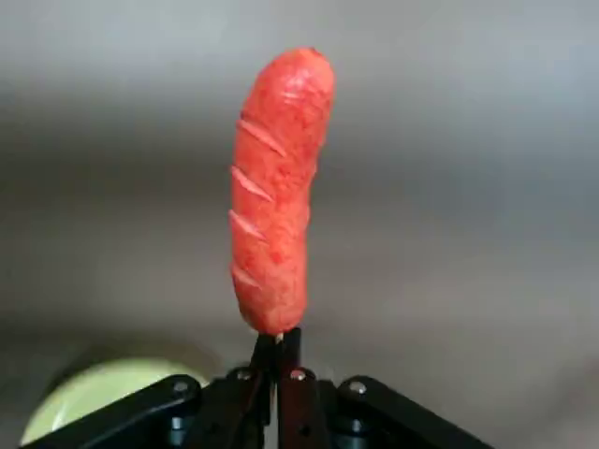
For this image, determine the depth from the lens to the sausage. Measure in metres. 0.096 m.
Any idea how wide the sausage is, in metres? 0.023 m.
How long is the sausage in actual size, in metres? 0.084 m.
